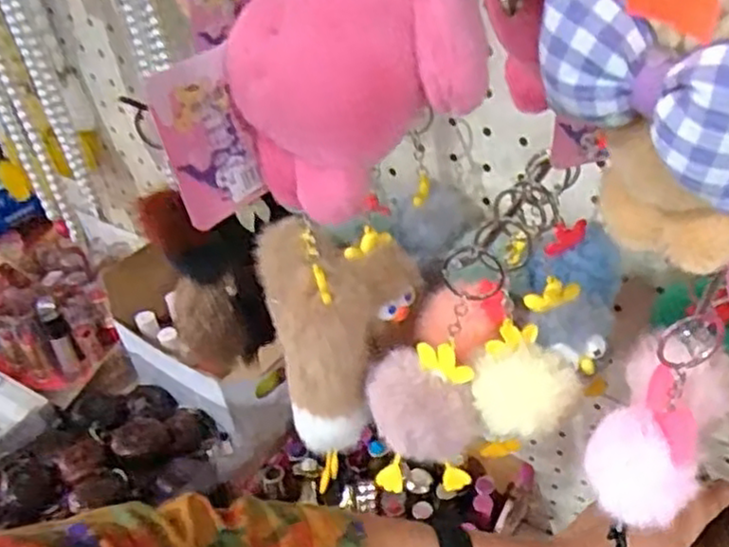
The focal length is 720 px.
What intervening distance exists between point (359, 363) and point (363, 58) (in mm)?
224

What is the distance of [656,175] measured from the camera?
0.635 ft

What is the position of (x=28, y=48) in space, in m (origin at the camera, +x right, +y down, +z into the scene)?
(-0.205, -0.137, 0.494)

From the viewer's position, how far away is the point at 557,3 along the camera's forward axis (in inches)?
7.00

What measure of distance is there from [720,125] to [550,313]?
23.4cm

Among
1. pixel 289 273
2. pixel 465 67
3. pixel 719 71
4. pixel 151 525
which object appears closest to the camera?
pixel 719 71

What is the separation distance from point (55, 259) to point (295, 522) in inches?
18.76

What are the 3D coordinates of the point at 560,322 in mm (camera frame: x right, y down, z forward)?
(107, 27, 381)

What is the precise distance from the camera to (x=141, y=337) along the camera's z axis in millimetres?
636

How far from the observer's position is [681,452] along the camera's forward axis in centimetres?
29.6

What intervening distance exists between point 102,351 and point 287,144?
0.54 meters

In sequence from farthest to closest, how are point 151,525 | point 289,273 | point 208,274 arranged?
point 208,274 → point 289,273 → point 151,525

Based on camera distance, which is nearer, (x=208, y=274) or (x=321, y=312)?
(x=321, y=312)

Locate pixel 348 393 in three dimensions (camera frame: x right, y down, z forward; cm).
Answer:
(-0.8, 6.7, 39.5)

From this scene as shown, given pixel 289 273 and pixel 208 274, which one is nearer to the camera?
pixel 289 273

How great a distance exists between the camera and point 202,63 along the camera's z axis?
22.6cm

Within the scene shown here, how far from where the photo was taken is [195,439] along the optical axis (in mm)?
621

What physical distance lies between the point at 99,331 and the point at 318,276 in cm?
38.6

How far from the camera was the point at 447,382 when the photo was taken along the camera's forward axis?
35.9 centimetres

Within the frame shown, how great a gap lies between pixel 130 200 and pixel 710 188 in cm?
66.3

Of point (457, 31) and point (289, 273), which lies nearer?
point (457, 31)

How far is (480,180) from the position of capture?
0.47 meters

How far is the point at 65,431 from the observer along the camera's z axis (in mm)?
629
